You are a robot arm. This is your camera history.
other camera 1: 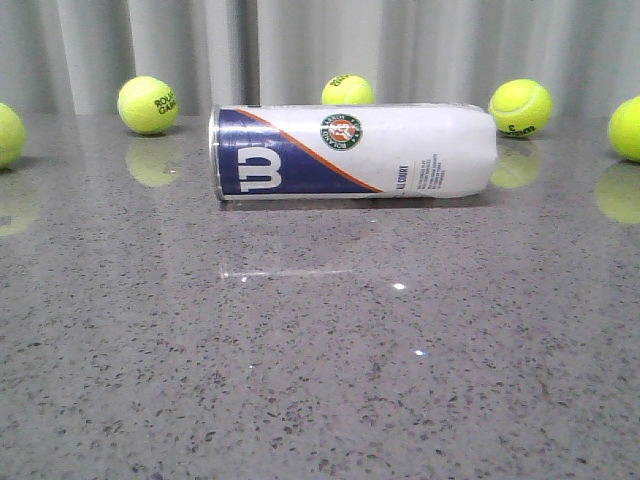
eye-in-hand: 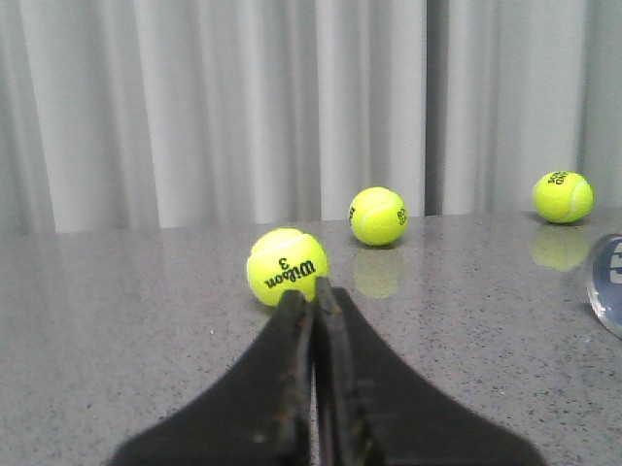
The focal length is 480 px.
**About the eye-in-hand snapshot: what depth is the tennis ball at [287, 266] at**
Estimated at 375 millimetres.

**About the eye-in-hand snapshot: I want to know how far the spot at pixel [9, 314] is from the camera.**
About 423 millimetres from the camera.

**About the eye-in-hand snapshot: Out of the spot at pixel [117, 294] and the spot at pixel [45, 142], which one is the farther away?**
The spot at pixel [45, 142] is the farther one.

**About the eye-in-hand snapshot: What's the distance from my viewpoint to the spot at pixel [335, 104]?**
Somewhere near 641 millimetres.

